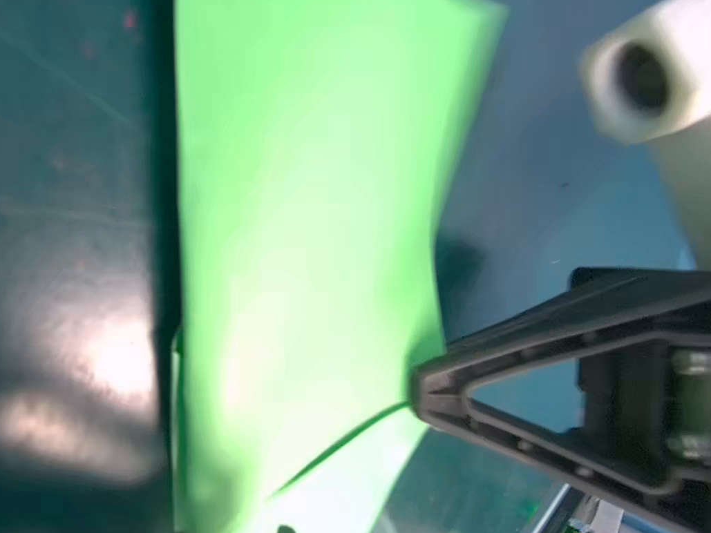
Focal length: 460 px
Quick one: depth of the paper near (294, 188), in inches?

About 3.7 inches.

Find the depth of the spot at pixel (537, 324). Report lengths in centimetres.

15.4 centimetres.

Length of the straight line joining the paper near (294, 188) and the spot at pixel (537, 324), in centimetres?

9.2 centimetres or so.

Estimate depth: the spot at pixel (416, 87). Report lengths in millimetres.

118 millimetres or so.

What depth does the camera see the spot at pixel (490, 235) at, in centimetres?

The camera is 18.0 centimetres from the spot at pixel (490, 235).

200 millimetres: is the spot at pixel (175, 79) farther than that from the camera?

Nope.

